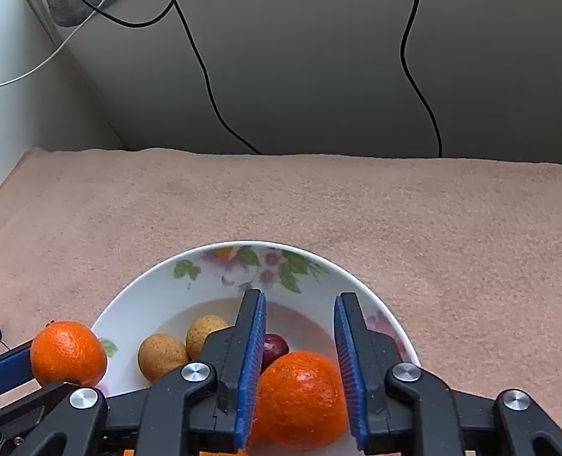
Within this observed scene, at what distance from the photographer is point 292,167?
0.808 feet

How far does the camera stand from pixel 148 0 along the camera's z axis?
1.043ft

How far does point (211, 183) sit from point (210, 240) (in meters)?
0.050

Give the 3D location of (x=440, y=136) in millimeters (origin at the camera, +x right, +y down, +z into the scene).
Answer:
(162, -92, 340)

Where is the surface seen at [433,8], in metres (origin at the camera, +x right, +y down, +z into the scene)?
(0.121, -0.175, 0.237)

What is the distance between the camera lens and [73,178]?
0.335m

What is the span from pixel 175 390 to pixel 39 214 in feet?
1.117

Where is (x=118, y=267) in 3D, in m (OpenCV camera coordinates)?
(-0.115, 0.029, 0.242)

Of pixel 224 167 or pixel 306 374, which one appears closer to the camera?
pixel 306 374

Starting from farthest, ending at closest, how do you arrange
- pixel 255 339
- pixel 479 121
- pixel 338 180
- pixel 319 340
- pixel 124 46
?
pixel 124 46 > pixel 479 121 > pixel 338 180 > pixel 319 340 > pixel 255 339

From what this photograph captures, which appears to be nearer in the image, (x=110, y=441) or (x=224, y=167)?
(x=110, y=441)

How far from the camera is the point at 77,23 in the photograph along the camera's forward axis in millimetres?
373

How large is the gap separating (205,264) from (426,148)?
0.280 metres

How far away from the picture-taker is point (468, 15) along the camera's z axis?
9.07 inches

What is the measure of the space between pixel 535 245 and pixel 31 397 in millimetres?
244

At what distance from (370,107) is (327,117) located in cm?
5.0

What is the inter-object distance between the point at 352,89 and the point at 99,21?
32.0 centimetres

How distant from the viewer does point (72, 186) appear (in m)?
0.326

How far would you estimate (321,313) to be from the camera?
15.7cm

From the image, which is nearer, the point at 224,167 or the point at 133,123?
the point at 224,167

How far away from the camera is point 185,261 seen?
18.6 centimetres

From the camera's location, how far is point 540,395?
0.391 ft

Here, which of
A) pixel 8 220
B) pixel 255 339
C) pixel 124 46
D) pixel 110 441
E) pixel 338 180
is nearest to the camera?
pixel 110 441
